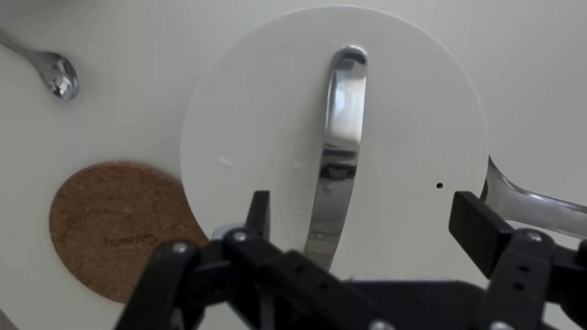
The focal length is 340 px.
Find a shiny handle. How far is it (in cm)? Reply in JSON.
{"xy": [345, 104], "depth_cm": 17.9}
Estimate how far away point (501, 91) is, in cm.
32.1
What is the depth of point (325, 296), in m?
0.081
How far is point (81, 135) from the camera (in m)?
0.347
